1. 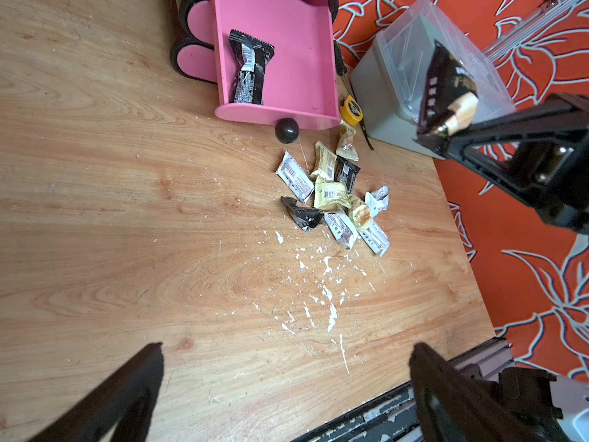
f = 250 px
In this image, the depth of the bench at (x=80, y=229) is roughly 23.0 cm.
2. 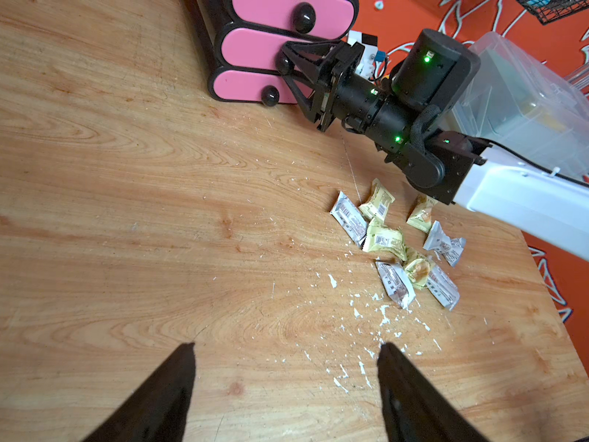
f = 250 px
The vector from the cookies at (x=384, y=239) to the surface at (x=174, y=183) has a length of 31.7 cm.
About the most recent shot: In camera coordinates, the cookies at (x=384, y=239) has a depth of 40.0 cm.
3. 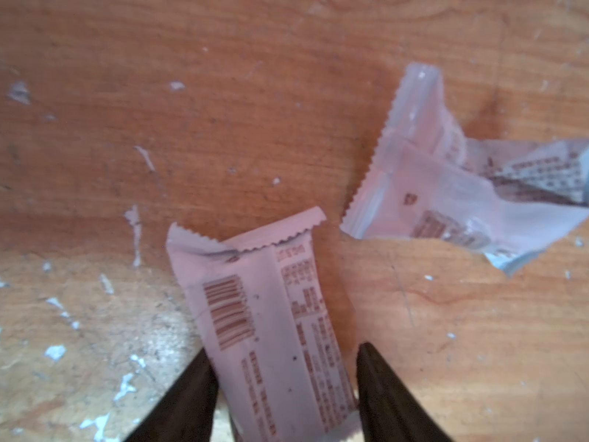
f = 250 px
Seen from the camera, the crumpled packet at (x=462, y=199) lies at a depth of 7.0 cm.
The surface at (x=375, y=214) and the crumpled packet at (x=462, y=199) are 2.5 cm apart.
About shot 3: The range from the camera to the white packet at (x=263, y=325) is 8.0 cm.
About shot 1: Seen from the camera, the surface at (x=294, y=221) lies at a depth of 39.2 cm.
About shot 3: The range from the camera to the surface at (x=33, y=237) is 7.9 cm.
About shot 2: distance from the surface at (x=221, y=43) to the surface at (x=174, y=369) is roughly 35.1 cm
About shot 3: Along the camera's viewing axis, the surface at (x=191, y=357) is 9.3 cm out.
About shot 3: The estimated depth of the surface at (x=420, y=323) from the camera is 10.8 cm.
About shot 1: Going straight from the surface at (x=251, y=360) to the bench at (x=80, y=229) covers 22.0 cm.
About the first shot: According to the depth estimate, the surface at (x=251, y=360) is 28.8 cm from the camera.
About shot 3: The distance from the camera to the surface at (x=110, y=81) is 7.8 cm.
